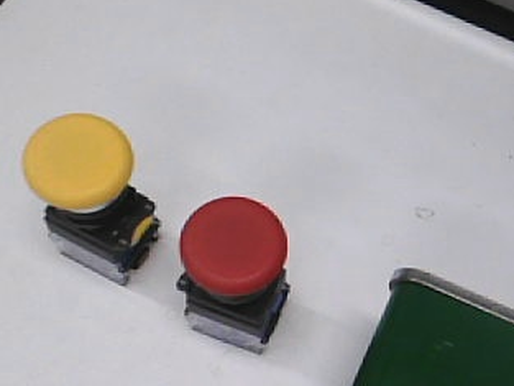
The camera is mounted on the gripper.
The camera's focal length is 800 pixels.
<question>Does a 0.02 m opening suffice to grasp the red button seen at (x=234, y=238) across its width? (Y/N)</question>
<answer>N</answer>
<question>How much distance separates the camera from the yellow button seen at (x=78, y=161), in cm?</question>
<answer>28.9 cm</answer>
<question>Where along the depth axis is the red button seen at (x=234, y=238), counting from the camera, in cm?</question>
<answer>28.7 cm</answer>
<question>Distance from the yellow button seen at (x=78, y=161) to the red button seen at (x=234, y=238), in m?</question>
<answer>0.063 m</answer>
